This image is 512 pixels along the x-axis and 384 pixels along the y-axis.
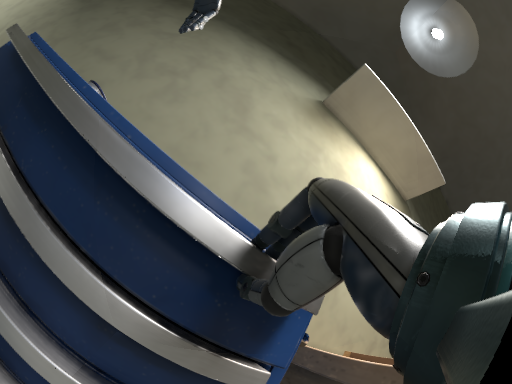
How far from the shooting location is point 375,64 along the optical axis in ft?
7.397

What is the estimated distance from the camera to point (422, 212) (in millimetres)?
1828

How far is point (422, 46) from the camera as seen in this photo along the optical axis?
1077 mm

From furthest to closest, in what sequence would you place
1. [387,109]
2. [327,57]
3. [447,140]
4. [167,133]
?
1. [447,140]
2. [327,57]
3. [387,109]
4. [167,133]

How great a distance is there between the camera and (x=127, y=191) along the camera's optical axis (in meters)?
0.154

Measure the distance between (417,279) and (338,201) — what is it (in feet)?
0.180

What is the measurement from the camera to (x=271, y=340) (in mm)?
166

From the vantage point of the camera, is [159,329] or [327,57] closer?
[159,329]

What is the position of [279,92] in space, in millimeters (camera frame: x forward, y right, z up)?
(1163, 144, 610)

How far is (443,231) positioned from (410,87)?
347.9 centimetres

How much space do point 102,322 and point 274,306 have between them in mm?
157

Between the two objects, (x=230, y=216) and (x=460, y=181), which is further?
(x=460, y=181)

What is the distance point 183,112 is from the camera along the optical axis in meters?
0.788

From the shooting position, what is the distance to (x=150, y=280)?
140mm

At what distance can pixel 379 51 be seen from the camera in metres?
2.079

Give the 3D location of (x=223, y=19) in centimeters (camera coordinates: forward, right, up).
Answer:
(126.2, -26.6, 141.0)

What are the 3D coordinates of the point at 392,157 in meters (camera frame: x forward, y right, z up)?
(1.387, 1.091, 0.276)

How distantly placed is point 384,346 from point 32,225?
160.3 cm

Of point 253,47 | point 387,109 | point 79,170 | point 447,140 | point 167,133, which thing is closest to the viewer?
point 79,170

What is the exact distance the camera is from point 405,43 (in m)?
1.094

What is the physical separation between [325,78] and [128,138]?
75.24 inches

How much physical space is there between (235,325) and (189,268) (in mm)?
67

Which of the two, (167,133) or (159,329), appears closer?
(159,329)
